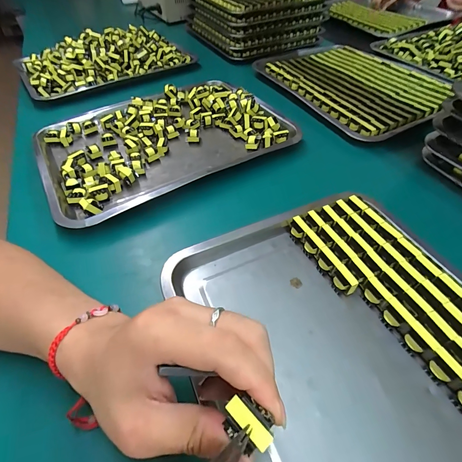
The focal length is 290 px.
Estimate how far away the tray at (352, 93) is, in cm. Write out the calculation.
Edges: (256, 61), (431, 119)
True span: about 38.8 cm
Apparent span = sqrt((431 - 256)^2 + (119 - 61)^2) = 184 px
Distance = focal length * true span / apparent span = 290 * 38.8 / 184 = 61.2 cm
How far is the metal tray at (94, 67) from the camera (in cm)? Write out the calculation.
Edges: (24, 86), (178, 46)
True span: about 37.5 cm
Apparent span = sqrt((178 - 24)^2 + (86 - 46)^2) = 159 px
Distance = focal length * true span / apparent span = 290 * 37.5 / 159 = 68.4 cm
